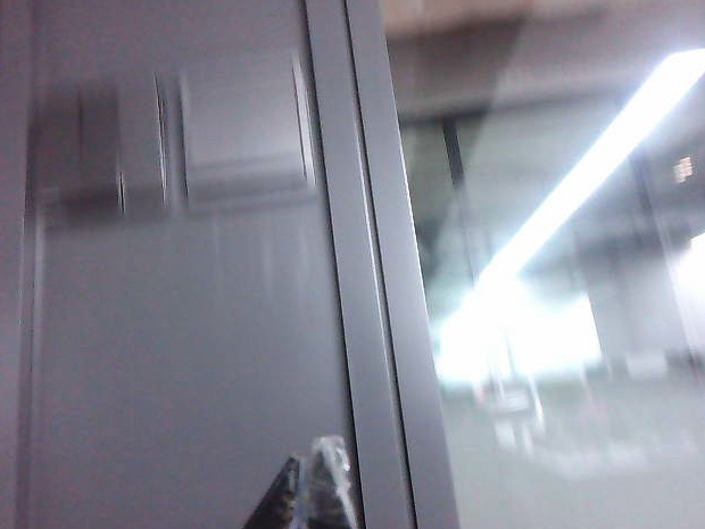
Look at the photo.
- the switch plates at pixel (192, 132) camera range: 0.365m.
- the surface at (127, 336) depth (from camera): 0.342m.
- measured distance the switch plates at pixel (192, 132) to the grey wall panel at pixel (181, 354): 0.153m.
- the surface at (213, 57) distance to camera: 0.391m.
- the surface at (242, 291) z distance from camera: 0.345m.
